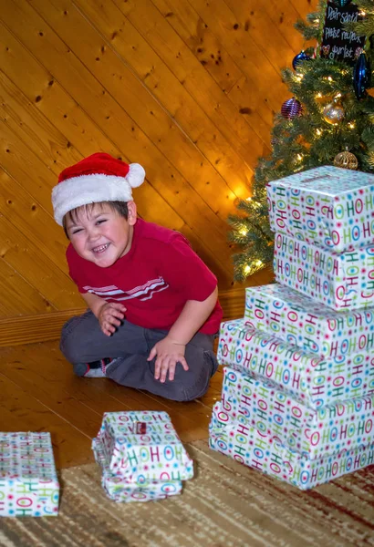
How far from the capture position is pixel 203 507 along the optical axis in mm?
1639

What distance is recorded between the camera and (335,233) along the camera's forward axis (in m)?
1.67

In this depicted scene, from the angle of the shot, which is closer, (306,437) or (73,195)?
(306,437)

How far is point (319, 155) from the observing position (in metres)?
2.38

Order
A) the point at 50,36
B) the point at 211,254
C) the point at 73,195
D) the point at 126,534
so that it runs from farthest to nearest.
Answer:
the point at 211,254
the point at 50,36
the point at 73,195
the point at 126,534

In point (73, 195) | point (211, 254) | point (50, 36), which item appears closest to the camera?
point (73, 195)

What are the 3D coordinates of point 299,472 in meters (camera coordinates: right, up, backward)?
(0.24, -0.43, -1.71)

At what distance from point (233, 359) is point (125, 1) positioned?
1.42m

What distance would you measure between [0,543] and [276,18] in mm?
2248

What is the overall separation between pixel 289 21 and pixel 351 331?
5.75ft

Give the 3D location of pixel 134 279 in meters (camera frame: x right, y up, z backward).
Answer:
(-0.15, -0.02, -2.32)

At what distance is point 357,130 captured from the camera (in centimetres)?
236

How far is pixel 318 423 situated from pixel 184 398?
622 mm

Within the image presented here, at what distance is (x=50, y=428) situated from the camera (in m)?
2.05

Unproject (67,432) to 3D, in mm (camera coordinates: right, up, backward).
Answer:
(-301, -402, -2016)

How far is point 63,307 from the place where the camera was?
2.82 m

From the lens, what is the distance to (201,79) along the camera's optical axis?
2.91 metres

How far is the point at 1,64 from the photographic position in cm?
253

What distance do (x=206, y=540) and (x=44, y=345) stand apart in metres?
1.36

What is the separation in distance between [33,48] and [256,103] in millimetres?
918

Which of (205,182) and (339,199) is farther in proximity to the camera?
(205,182)

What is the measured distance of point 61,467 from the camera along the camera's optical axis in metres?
1.81
